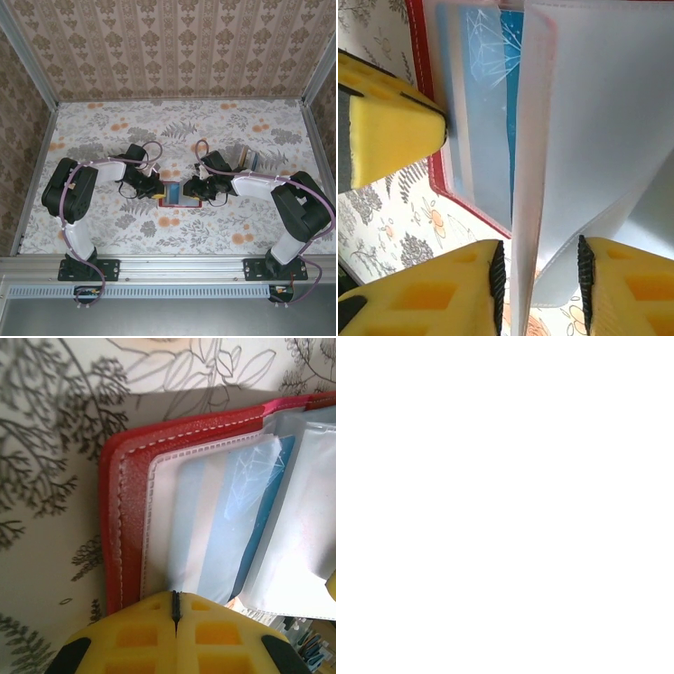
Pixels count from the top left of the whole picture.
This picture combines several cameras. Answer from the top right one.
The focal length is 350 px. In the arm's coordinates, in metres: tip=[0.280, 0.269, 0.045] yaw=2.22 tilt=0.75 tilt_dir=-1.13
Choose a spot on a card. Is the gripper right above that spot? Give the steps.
Card: pixel (505, 75)
Spot straight below the gripper: (603, 207)
Gap right in the picture ≈ -0.039 m
Gap up in the picture ≈ 0.040 m
Picture right, in the arm's axes = (cos(yaw), sin(yaw)) = (cos(2.22), sin(2.22)) = (-0.605, 0.797)
Picture up, in the arm's axes = (-sin(yaw), cos(yaw)) = (-0.797, -0.605)
Move = gap right × picture right + gap up × picture up = -0.039 × (-0.605, 0.797) + 0.040 × (-0.797, -0.605) = (-0.008, -0.055) m
New position = tip + move = (0.280, 0.269) + (-0.008, -0.055) = (0.272, 0.214) m
Length of the move = √((-0.008)² + (-0.055)²) = 0.056 m
Lined up (within 0.02 m)? 0.056 ≥ 0.02, so no
